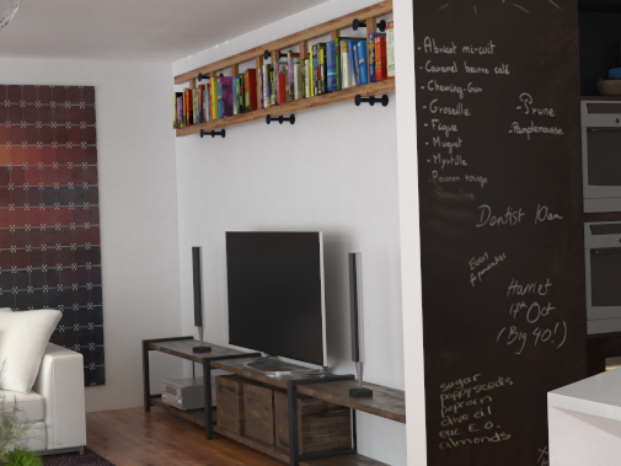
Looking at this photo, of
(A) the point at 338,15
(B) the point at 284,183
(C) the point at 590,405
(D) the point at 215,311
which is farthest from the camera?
(D) the point at 215,311

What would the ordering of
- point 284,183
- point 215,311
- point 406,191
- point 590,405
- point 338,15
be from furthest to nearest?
point 215,311
point 284,183
point 338,15
point 406,191
point 590,405

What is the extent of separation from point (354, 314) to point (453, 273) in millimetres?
1017

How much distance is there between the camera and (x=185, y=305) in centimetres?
794

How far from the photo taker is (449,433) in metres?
4.28

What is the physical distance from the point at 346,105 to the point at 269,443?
191cm

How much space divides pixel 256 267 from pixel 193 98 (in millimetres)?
1446

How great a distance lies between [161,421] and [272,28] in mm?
2718

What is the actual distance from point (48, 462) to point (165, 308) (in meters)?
2.11

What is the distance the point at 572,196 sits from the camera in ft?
15.0

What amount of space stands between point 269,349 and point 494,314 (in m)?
2.13

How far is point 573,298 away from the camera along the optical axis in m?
4.57

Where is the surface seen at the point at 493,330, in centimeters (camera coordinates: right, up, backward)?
(72, -38, -438)

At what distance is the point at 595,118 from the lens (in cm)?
461

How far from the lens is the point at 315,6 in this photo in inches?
237

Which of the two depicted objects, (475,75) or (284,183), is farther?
(284,183)

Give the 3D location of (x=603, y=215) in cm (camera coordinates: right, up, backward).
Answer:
(122, 7, -464)

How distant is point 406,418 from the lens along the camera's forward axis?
436 cm

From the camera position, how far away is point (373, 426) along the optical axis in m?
5.64

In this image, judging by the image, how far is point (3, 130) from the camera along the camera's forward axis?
24.2ft

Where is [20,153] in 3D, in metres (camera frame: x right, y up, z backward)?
(-2.01, 0.55, -7.44)

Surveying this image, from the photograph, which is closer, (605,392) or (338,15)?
(605,392)
